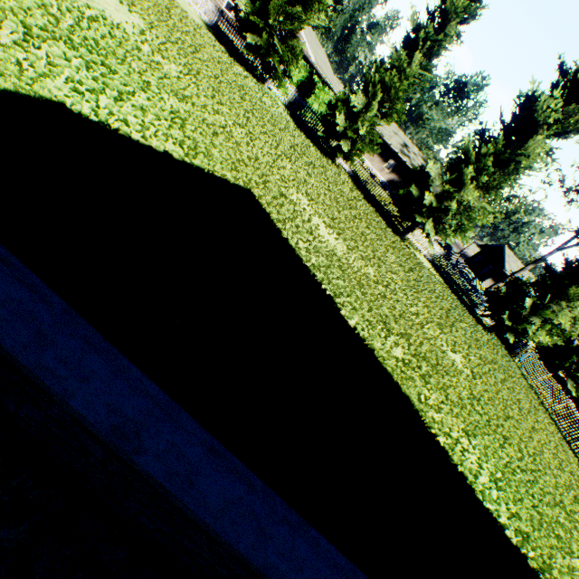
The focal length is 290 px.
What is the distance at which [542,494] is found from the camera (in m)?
7.58

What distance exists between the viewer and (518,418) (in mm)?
10938

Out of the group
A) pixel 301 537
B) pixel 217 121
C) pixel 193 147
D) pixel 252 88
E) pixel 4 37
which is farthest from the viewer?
pixel 252 88

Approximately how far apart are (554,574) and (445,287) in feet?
53.8

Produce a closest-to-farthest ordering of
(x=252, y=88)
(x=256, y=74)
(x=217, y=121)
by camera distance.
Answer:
(x=217, y=121)
(x=252, y=88)
(x=256, y=74)

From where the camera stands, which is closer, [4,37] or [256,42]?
[4,37]

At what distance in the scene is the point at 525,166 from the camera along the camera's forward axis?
49.8 feet

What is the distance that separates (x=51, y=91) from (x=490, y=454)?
10.8 metres

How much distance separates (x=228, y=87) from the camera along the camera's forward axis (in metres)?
11.9

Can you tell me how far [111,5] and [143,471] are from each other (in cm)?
1208

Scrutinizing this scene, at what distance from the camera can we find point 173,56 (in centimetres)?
920

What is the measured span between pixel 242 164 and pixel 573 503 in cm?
1403

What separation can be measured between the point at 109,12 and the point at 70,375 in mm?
10842

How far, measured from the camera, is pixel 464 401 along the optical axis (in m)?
7.88

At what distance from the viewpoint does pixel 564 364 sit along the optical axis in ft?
68.3

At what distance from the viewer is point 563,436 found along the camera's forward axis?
1531cm

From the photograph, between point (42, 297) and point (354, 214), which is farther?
point (354, 214)

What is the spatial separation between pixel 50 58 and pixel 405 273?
13.0 meters

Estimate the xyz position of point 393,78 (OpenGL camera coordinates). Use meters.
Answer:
(5.59, 11.41, -15.63)

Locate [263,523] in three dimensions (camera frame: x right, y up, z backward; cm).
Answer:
(-14, -128, -158)

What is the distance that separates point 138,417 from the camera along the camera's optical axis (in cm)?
149

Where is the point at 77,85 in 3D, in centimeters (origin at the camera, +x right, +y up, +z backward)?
(-338, 325, -461)

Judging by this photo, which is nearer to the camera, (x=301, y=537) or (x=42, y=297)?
(x=42, y=297)
